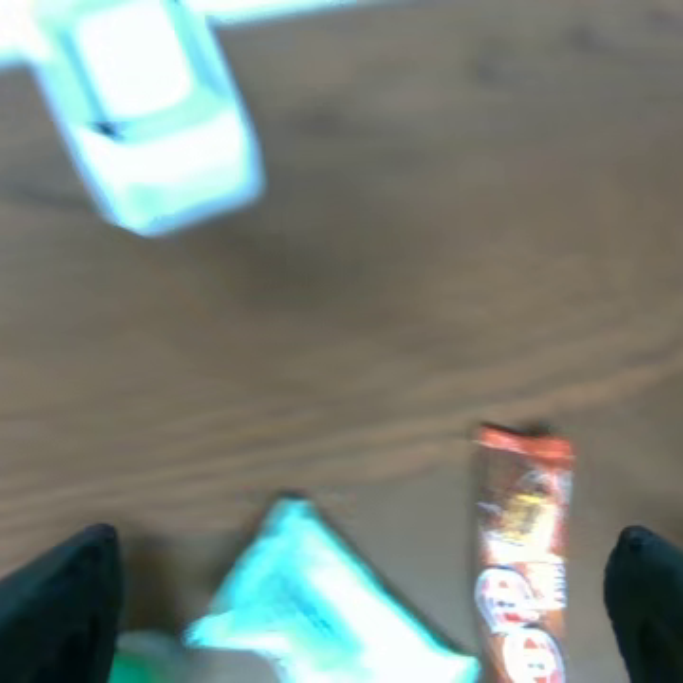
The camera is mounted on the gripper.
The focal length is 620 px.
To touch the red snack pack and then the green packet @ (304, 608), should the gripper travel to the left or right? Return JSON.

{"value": "left"}

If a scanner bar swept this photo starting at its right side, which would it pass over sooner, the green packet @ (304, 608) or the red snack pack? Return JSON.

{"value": "the red snack pack"}

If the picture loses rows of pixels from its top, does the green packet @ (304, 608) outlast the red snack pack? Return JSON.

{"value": "yes"}

